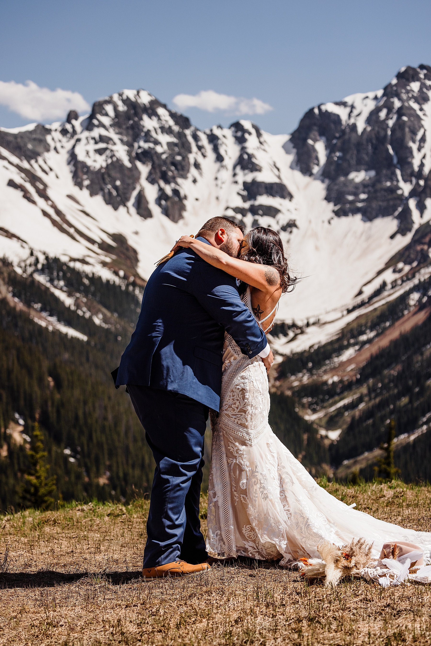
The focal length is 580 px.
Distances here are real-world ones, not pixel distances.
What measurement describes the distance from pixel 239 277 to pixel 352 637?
10.9 ft

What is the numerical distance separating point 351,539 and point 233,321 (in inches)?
108

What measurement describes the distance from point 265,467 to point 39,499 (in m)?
41.2

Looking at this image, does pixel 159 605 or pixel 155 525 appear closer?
pixel 159 605

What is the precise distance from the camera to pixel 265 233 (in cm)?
635

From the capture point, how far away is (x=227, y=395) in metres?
6.25

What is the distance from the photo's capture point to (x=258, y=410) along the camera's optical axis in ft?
20.7

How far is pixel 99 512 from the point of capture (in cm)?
1027

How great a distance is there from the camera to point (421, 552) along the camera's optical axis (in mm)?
5922

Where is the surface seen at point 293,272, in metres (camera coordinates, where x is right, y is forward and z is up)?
(0.88, 6.51, 0.56)

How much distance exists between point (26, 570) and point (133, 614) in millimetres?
2864

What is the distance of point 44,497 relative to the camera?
4347cm

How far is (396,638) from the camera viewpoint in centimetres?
402

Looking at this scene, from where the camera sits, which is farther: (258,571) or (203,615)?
(258,571)

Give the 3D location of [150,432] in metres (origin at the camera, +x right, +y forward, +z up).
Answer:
(-0.67, 6.01, -1.13)

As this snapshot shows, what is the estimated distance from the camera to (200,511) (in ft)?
33.8

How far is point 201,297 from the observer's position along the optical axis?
5.80m

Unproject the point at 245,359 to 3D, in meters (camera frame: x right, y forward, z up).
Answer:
(0.32, 6.23, -0.40)

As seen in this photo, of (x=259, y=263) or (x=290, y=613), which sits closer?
(x=290, y=613)

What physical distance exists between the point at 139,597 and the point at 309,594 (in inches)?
59.7

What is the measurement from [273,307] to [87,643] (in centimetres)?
372
